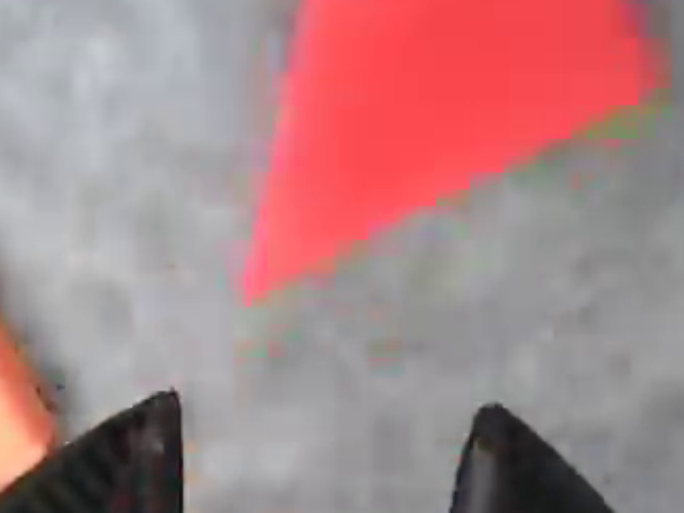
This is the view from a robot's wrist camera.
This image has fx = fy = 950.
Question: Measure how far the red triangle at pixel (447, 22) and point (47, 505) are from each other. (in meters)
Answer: about 0.081 m

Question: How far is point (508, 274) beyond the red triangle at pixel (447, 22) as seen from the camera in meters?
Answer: about 0.024 m

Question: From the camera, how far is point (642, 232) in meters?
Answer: about 0.151 m

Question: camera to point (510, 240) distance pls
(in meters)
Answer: about 0.153 m

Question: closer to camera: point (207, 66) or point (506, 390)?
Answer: point (207, 66)

